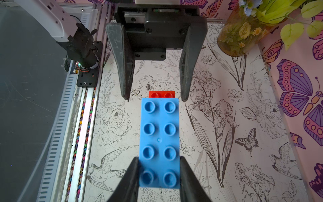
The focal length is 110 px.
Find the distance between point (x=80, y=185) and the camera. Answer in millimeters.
347
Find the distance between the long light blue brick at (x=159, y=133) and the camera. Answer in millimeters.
87
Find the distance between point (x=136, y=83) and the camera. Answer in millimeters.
450
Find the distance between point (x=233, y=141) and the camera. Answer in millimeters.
403
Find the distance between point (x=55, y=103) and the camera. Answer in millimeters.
409
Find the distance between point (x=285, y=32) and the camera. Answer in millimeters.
305
